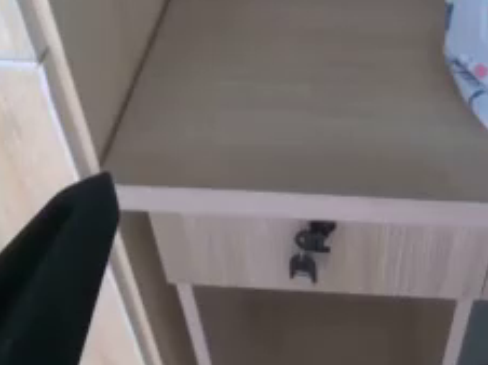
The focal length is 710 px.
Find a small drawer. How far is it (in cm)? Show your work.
Location: (422, 262)
Edge pixels: (159, 247), (487, 265)
Apparent span = √((487 - 159)² + (265 - 247)²) = 328 px
Actual span ≈ 28.6 cm
Distance = focal length · actual span / apparent span = 710 · 28.6 / 328 = 61.9 cm
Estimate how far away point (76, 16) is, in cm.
50.0
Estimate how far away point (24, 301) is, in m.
0.096
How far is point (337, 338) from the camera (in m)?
1.091
